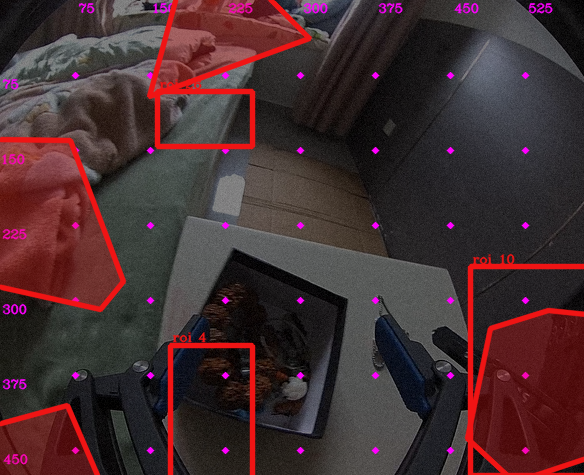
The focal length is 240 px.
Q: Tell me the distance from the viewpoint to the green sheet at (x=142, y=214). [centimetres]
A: 22.6
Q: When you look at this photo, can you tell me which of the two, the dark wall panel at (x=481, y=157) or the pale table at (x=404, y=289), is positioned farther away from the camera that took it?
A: dark wall panel
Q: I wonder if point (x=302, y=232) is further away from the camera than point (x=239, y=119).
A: No
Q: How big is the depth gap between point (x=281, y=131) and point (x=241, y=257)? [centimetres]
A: 122.6
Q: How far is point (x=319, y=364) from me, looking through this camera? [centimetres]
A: 17.1
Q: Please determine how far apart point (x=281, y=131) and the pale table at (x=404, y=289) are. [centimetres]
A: 134.7
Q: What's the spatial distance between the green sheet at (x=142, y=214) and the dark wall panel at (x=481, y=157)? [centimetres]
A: 96.4
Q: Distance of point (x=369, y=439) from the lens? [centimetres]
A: 16.2
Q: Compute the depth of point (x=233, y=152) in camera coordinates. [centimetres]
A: 110.2
